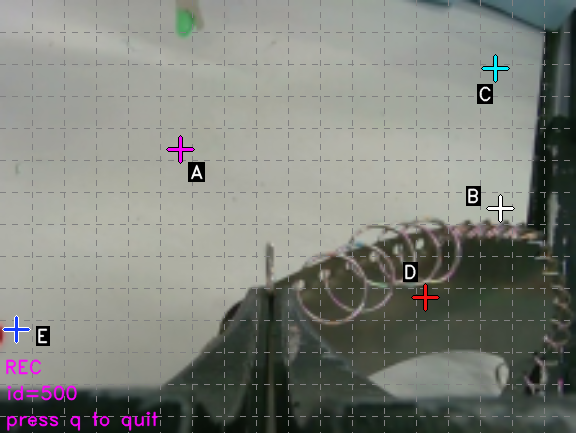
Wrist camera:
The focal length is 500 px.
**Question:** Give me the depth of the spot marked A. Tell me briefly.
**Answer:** Estimated at 32.3 centimetres.

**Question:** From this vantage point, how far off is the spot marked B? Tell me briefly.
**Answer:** Depth: 31.3 centimetres.

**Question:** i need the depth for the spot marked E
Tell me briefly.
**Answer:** Close to 24.4 centimetres.

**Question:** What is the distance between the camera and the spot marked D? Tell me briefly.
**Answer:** 16.7 centimetres.

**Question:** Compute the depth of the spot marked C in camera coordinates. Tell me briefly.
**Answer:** Approximately 39.7 centimetres.

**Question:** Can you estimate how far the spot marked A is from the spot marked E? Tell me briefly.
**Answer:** The distance is about 14.3 centimetres.

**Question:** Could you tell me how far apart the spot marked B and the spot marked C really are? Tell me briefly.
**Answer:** It's about 14.2 centimetres.

